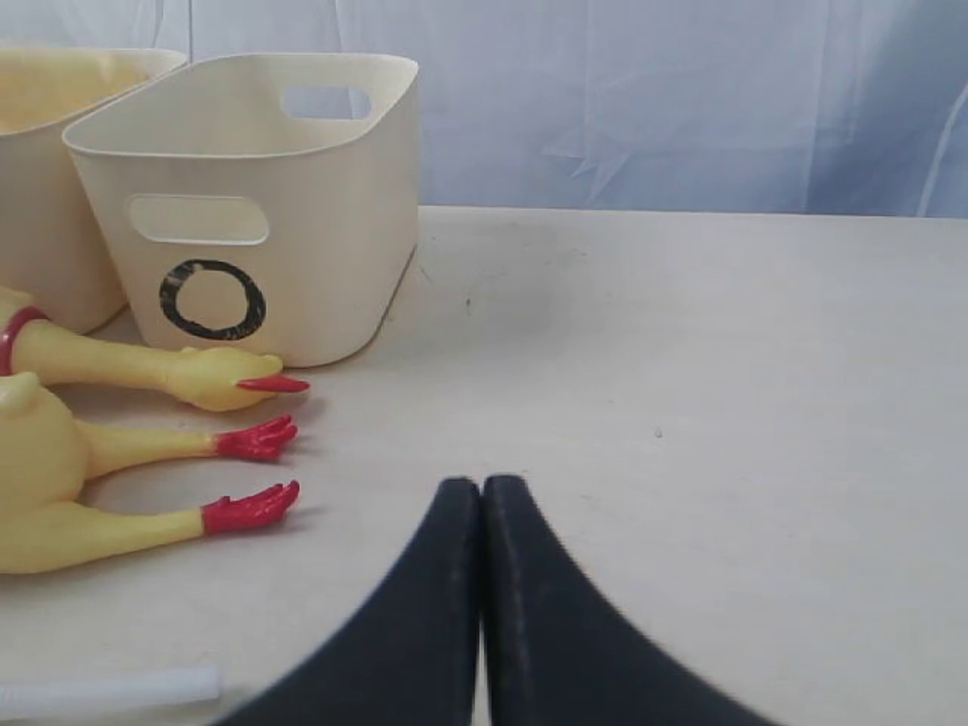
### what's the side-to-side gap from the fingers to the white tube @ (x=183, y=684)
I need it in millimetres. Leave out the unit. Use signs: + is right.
-112

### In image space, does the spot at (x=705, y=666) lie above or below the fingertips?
below

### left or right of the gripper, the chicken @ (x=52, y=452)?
left

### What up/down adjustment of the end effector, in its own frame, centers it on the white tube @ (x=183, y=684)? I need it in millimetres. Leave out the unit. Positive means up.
-156

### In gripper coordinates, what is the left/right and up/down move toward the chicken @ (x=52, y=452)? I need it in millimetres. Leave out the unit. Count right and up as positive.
[-196, -103]

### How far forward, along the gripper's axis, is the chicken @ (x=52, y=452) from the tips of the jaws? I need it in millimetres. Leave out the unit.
208

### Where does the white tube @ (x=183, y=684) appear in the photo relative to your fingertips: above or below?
below

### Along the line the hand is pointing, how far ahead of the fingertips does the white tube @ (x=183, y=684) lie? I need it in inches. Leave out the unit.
4.8

